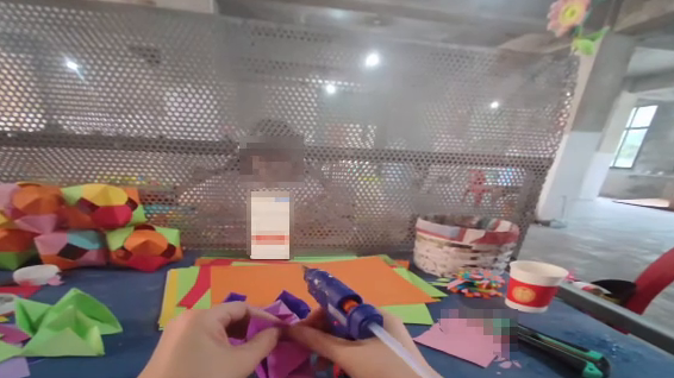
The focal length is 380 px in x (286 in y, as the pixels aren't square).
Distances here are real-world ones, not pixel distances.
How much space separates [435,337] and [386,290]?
14.2 centimetres

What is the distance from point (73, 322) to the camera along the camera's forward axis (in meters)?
0.342

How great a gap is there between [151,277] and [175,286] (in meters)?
0.084

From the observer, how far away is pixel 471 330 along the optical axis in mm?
415

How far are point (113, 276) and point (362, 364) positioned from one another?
1.644ft

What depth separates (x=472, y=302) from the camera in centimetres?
51.9

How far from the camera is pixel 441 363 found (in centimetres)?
33.6

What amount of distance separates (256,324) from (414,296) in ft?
0.991

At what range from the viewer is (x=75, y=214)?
557 millimetres

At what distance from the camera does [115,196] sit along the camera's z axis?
1.861ft

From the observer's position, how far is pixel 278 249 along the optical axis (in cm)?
66.6

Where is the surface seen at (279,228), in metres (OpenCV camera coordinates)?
(-0.102, 0.095, 0.674)

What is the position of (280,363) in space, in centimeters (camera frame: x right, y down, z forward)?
(-4.2, 17.0, 24.9)

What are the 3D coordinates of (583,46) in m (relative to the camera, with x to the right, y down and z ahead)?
(0.414, -0.303, 0.739)

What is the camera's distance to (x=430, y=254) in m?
0.655

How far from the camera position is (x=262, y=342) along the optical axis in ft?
0.811

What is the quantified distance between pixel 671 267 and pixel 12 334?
1.500 metres
